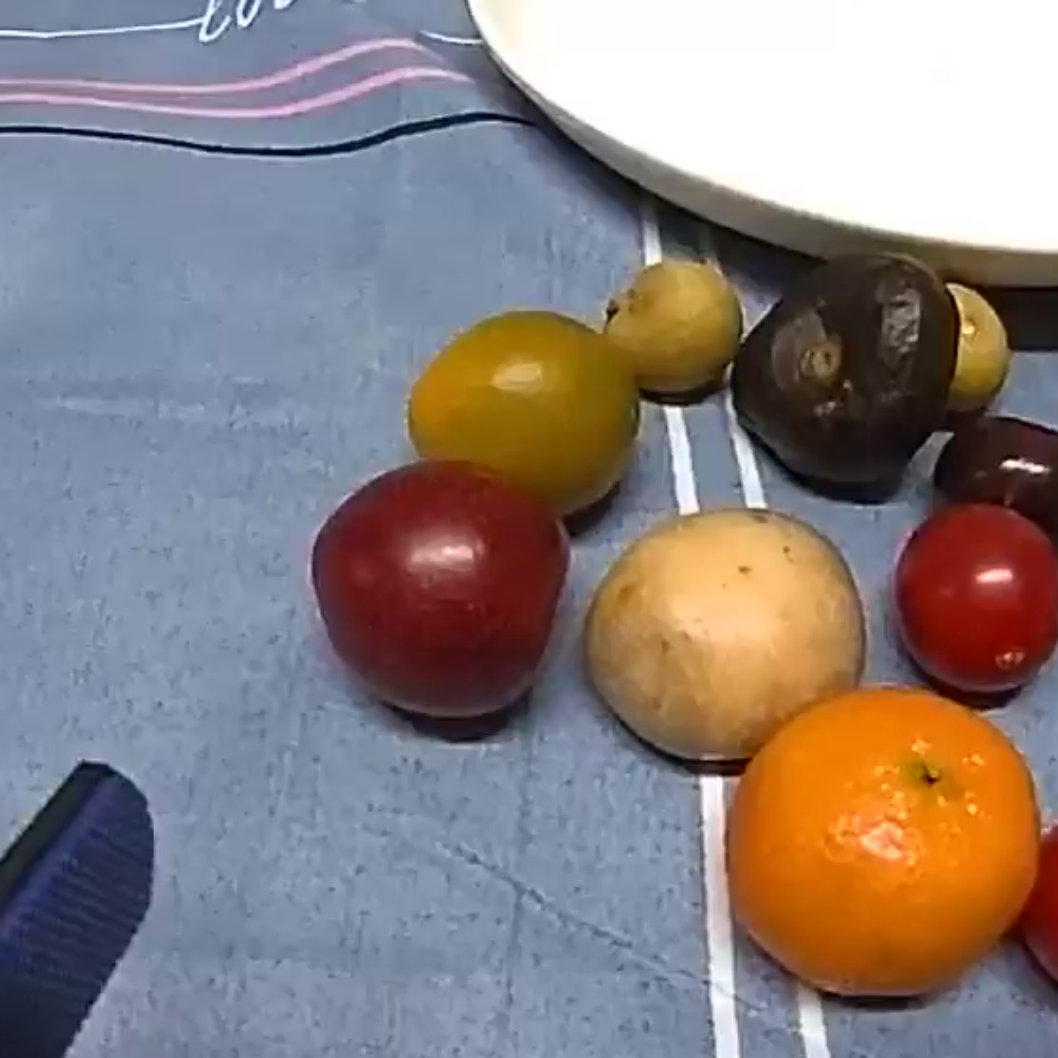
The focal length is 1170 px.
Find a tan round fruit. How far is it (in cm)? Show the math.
Location: (723, 624)
Edge pixels: (608, 705), (836, 551)
Apparent size = sqrt((836 - 608)^2 + (705 - 551)^2) = 275 px
Physical size ≈ 4.4 cm
Depth = focal length * physical size / apparent size = 1170 * 4.4 / 275 = 18.7 cm
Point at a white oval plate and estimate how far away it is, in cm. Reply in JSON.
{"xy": [839, 42], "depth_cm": 34.2}
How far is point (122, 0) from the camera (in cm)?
36.2
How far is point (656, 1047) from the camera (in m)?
0.153
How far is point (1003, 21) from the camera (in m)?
0.357
